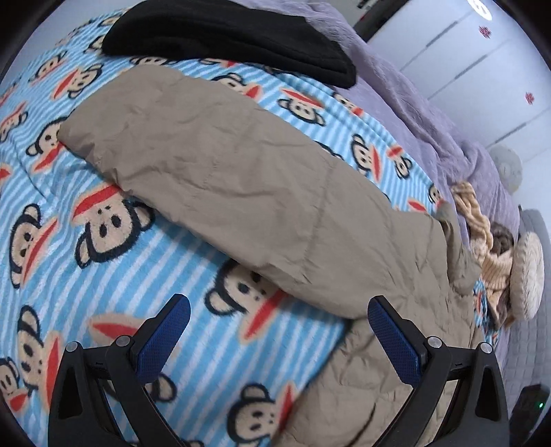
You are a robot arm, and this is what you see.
<question>Does the spot at (132, 106) appear closer to the camera than the purple cover @ (430, 120) in this picture?</question>
<answer>Yep</answer>
<question>Find the depth of the spot at (246, 401). Report lengths in mm.</question>
<answer>129mm</answer>
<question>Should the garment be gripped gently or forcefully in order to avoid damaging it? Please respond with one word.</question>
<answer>Gently</answer>
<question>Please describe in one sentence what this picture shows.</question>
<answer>A greyish-brown garment lies spread across a blue striped fabric printed with cartoon animal faces, with a black padded item and purple fabric nearby and dark gripper fingers in the foreground.</answer>
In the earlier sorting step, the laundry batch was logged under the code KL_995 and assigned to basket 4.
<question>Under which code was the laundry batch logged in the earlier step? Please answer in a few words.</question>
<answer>The code KL_995.</answer>
<question>dist the spot at (319, 322) to the purple cover @ (430, 120)? Report lengths in mm.</question>
<answer>685mm</answer>
<question>What distance separates the spot at (191, 108) from the spot at (439, 252)? Report lengths in mm.</question>
<answer>384mm</answer>
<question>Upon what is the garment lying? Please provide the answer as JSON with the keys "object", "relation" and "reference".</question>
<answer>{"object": "garment", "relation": "on", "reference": "patterned fabric"}</answer>
